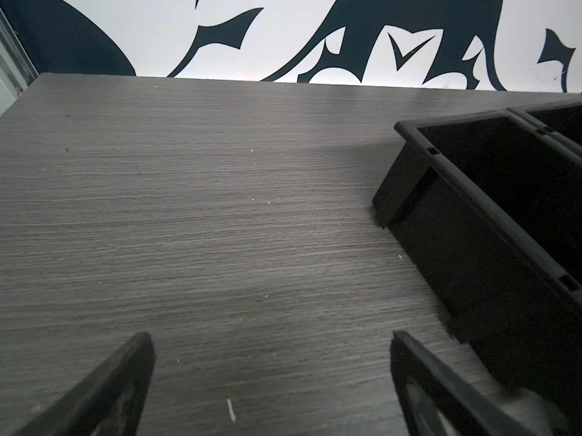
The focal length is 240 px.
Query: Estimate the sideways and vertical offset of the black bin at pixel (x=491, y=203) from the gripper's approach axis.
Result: 12.9 centimeters right, 2.7 centimeters up
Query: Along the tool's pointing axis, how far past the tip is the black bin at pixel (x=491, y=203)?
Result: Approx. 6.2 centimeters
